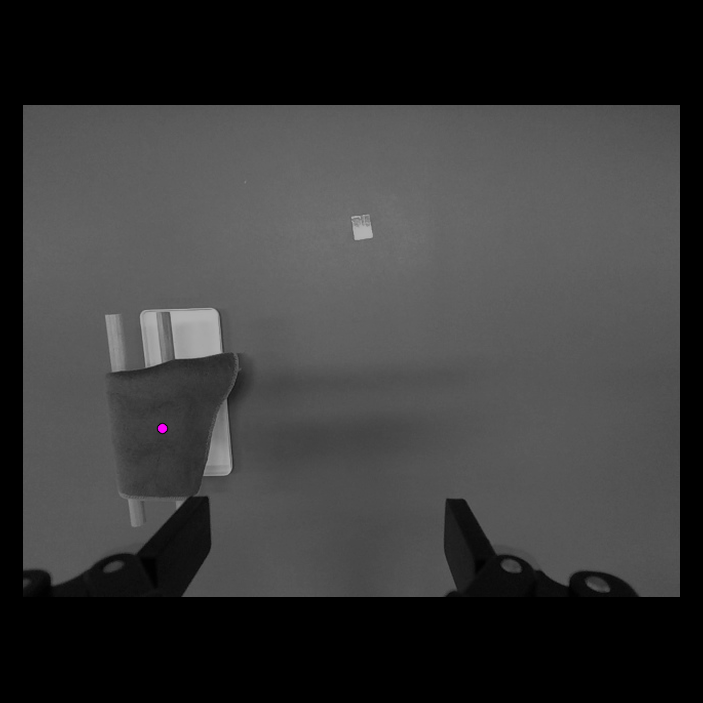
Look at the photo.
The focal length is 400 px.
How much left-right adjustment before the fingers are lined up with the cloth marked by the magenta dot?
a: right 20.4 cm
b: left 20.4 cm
b: left 20.4 cm
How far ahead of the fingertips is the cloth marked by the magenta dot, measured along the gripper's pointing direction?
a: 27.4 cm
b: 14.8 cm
a: 27.4 cm
